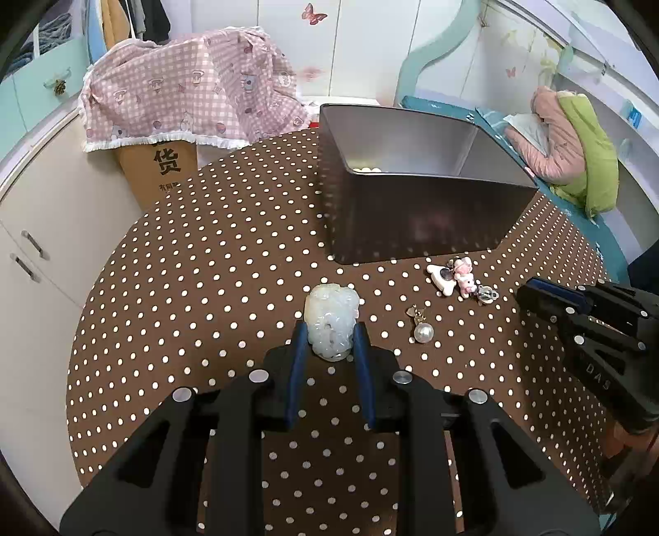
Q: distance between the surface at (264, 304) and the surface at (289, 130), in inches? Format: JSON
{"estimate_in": 42.2}
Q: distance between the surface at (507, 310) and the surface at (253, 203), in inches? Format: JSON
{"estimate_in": 8.1}
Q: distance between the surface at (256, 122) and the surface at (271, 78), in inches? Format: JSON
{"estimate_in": 8.3}
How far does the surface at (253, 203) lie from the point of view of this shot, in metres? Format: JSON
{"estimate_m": 0.186}
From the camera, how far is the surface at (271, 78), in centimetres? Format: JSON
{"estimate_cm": 83.0}
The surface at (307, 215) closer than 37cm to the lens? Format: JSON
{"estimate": true}
